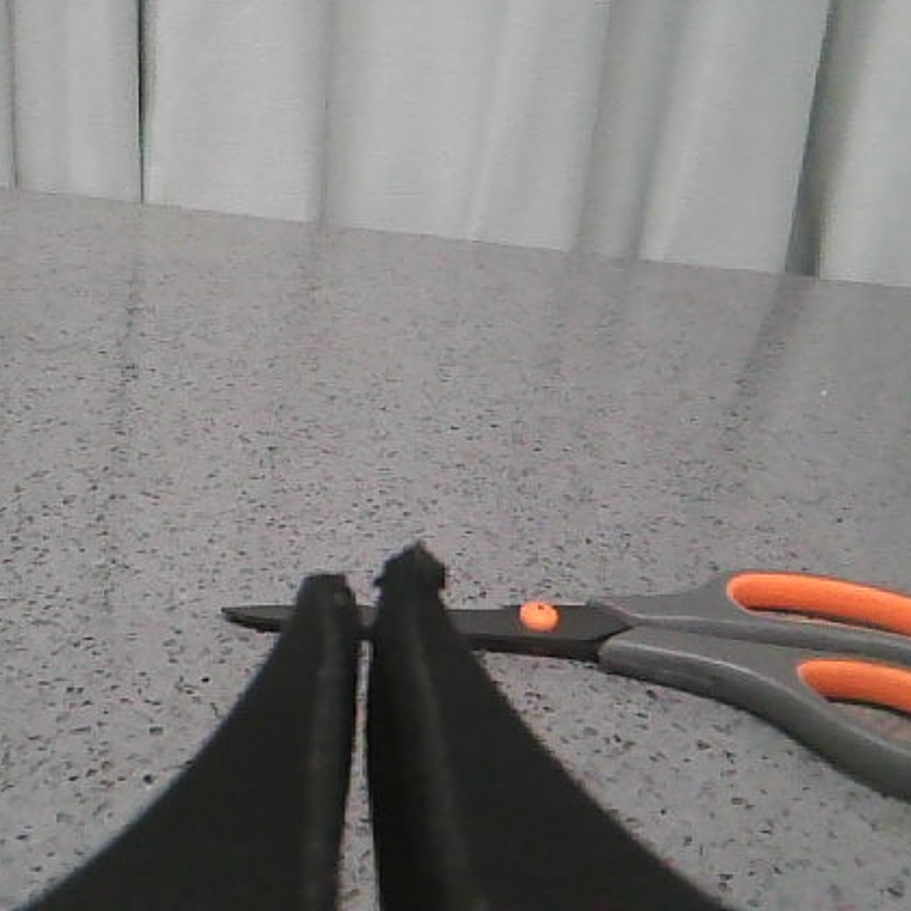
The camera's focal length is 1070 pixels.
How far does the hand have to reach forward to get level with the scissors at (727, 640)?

13.5 cm.

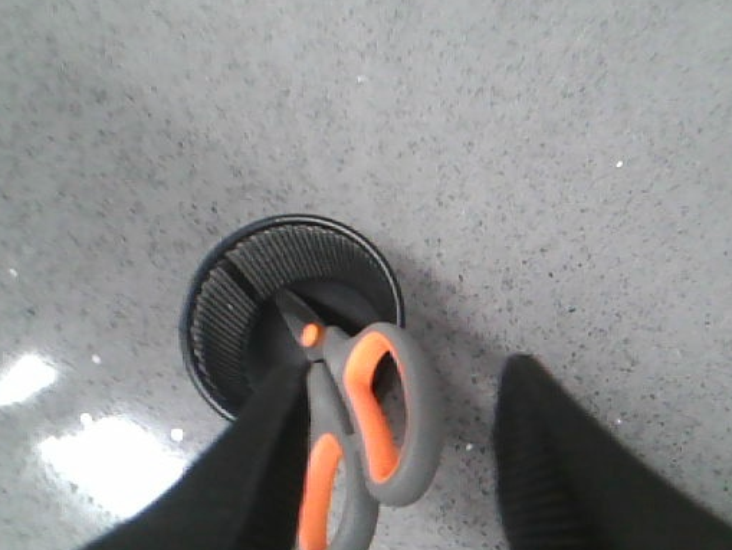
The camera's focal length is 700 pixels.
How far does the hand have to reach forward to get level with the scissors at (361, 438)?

7.7 cm.

